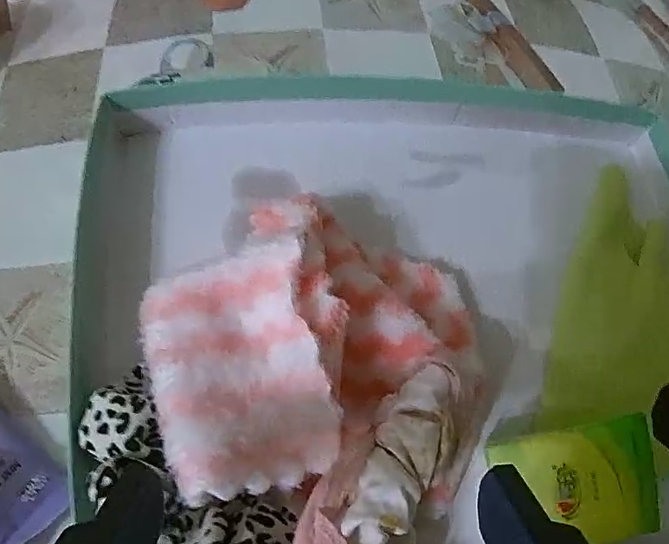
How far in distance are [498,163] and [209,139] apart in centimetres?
13.8

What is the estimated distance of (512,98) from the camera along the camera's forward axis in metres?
0.24

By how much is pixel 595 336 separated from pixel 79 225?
0.21 meters

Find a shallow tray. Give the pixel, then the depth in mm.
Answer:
(380, 89), 232 mm

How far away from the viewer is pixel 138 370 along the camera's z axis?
0.18 meters

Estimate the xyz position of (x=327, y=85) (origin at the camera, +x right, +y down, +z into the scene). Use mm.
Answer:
(-3, -84, 228)

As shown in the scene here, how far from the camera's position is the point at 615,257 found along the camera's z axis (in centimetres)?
22.4

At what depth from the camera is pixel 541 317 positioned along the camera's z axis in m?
0.22

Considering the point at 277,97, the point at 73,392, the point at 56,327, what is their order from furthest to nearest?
the point at 277,97, the point at 56,327, the point at 73,392

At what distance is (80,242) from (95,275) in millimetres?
17

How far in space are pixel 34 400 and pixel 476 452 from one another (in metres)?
0.18

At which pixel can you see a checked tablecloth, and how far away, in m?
[363,0], 0.289 m

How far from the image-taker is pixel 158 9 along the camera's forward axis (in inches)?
10.70

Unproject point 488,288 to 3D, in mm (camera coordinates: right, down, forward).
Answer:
(66, 6, 222)

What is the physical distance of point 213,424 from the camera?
144 millimetres

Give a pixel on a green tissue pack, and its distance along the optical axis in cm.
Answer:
(587, 481), 16.1 cm

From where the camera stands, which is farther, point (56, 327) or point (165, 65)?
point (165, 65)

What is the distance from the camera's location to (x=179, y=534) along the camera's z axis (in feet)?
0.45

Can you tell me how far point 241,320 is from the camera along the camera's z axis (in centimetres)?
16.3

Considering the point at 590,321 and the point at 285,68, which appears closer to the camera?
the point at 590,321
